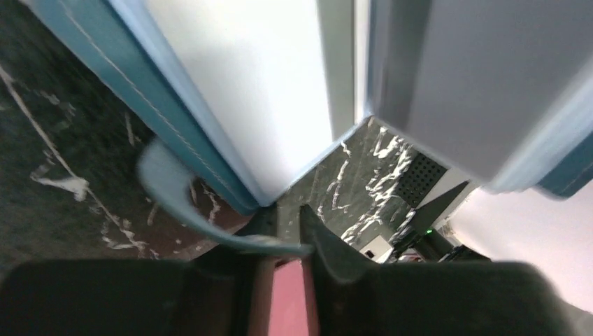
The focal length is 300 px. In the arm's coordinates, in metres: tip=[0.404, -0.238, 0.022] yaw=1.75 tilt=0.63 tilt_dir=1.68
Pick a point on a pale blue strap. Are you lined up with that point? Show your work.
Pale blue strap: at (174, 196)
Where the gripper would land, going straight down: (280, 199)
Error right in the picture: about -0.042 m
Error up in the picture: about 0.046 m
Picture right, in the arm's axes = (cos(yaw), sin(yaw)) = (cos(1.75), sin(1.75)) = (-0.178, 0.984)
Picture up, in the arm's axes = (-sin(yaw), cos(yaw)) = (-0.984, -0.178)
Move = error right * picture right + error up * picture up = -0.042 * (-0.178, 0.984) + 0.046 * (-0.984, -0.178) = (-0.038, -0.050) m
Goal = tip + move = (0.404, -0.238) + (-0.038, -0.050) = (0.366, -0.288) m
Distance to move = sqrt((-0.038)^2 + (-0.050)^2) = 0.063 m
Lined up (within 0.02 m)? 0.063 >= 0.02, so no
